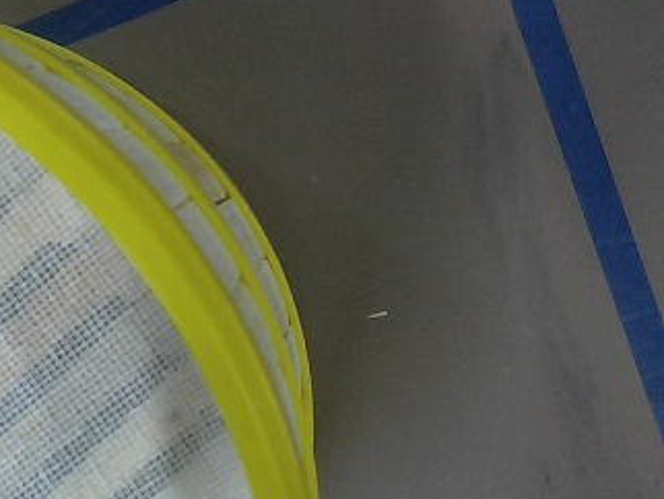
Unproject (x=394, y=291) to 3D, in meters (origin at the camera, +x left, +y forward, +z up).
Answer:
(-0.016, 0.257, -0.011)

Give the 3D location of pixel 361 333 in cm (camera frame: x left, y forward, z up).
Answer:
(-0.8, 25.8, -2.2)

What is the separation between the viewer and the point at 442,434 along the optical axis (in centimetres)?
26.1

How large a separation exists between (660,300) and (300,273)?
9.4cm

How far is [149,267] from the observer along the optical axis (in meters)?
0.13

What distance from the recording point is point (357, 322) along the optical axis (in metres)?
0.26

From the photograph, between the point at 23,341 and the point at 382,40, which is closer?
the point at 23,341

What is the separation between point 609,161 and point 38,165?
15.4 cm

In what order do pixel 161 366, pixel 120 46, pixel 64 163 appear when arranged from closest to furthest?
pixel 64 163 < pixel 161 366 < pixel 120 46

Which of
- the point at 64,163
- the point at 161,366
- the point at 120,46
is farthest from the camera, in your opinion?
the point at 120,46

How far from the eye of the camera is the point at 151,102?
0.25 m

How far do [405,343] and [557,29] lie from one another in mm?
90

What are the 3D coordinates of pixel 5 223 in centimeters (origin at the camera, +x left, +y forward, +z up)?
(5.7, 16.3, 0.5)

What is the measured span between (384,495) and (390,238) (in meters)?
0.07

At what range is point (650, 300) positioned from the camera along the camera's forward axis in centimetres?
25.7

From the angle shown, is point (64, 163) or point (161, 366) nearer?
point (64, 163)

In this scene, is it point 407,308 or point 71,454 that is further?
point 407,308

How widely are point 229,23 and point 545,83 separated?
8.3 centimetres

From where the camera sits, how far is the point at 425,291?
25.7 centimetres

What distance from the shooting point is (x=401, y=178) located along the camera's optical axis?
25.4 centimetres

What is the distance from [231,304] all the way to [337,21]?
134mm

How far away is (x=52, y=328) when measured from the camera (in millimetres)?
166

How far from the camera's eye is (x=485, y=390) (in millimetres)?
260
